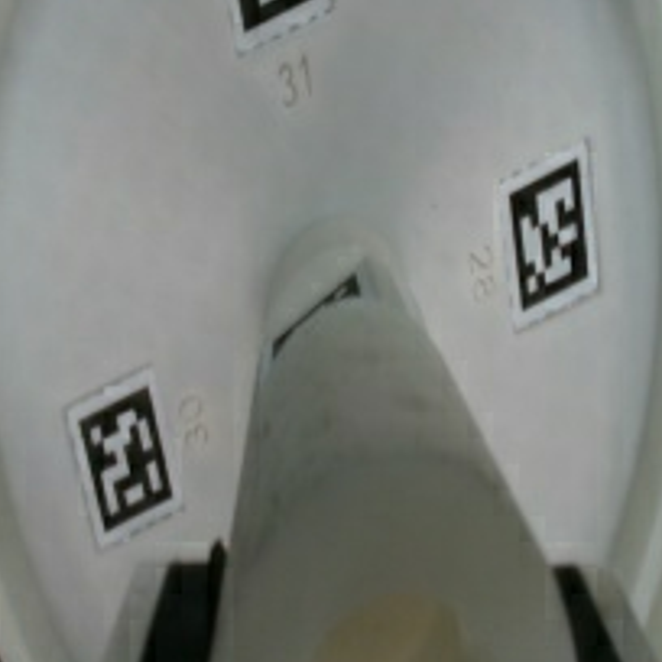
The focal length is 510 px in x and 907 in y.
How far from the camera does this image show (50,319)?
137 mm

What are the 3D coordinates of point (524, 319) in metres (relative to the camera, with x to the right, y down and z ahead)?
(0.056, -0.002, 0.148)

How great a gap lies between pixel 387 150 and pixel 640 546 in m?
0.101

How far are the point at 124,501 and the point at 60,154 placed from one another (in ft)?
0.182

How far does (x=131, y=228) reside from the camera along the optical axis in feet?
0.444

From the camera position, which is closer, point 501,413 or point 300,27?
point 300,27

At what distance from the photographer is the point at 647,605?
151mm

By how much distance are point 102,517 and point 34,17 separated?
2.97 inches

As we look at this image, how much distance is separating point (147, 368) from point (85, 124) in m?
0.038

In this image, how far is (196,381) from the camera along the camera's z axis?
14.3 cm

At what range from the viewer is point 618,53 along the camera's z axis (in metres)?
0.135

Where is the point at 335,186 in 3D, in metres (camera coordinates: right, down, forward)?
(0.001, -0.022, 0.138)

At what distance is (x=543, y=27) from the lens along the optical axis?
13.5cm

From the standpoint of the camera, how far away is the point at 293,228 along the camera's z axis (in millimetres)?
139

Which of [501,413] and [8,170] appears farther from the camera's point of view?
[501,413]

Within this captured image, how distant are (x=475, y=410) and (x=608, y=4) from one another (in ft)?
0.233

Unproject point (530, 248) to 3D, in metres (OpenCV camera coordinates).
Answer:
(0.057, -0.013, 0.144)

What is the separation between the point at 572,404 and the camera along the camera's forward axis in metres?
0.153

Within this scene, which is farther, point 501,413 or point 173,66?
point 501,413

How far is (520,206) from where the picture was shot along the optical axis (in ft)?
0.467
